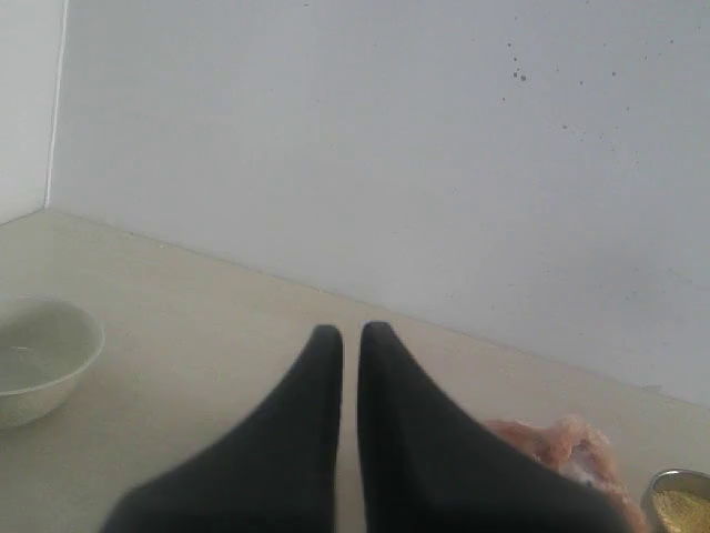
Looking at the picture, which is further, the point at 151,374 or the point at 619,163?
the point at 619,163

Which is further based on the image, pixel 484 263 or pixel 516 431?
pixel 484 263

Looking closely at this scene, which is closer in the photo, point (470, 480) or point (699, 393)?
point (470, 480)

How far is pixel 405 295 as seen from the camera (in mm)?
710

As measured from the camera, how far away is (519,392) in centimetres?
61.2

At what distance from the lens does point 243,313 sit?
60.9 cm

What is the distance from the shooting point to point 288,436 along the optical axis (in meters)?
0.076

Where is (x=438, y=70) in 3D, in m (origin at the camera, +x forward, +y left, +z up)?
(0.618, -0.097, 0.193)

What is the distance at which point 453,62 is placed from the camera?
614 millimetres

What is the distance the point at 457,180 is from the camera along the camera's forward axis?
655 millimetres

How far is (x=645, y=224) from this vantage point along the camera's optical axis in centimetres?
65.0

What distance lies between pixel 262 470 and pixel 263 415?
0.016m

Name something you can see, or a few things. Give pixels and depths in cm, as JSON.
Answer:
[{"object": "teddy bear", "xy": [555, 439], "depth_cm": 34.5}, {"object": "pale empty bowl", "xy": [39, 360], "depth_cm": 44.0}]

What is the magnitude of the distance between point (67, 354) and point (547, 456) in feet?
1.192

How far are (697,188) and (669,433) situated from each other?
27.8 centimetres

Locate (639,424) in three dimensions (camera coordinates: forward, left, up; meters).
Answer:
(0.618, -0.321, -0.204)

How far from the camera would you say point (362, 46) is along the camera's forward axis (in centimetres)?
61.8

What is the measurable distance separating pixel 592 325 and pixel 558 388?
10.3cm
